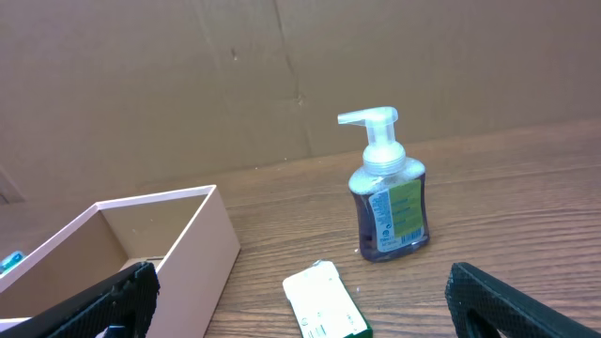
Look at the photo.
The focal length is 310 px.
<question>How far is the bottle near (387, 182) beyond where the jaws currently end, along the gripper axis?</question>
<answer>7.9 in.</answer>
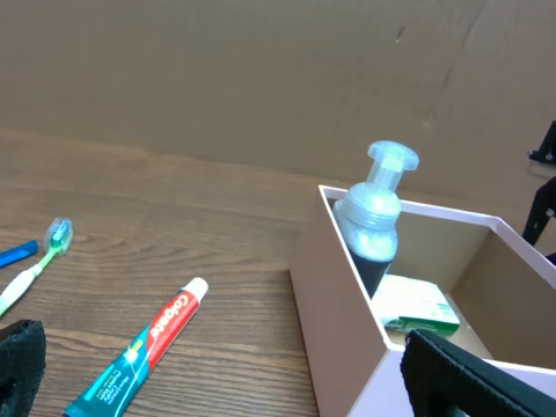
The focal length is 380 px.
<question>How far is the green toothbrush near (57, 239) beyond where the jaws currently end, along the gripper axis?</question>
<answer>9.0 in.</answer>
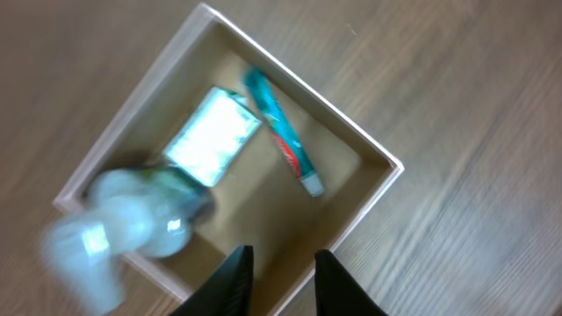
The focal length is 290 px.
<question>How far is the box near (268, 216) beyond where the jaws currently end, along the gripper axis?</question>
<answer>7.3 in.</answer>
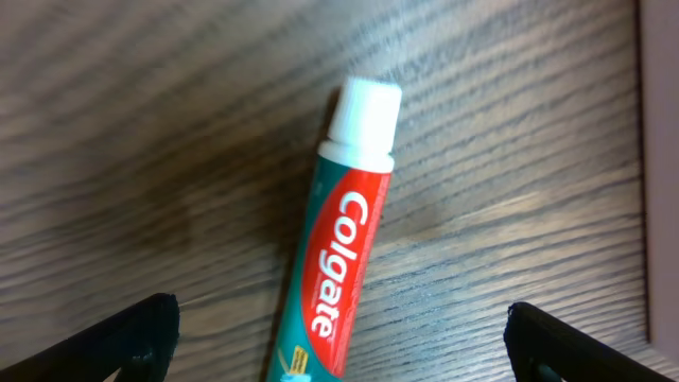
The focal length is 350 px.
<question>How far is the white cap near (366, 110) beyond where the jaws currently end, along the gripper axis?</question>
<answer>0.9 in.</answer>
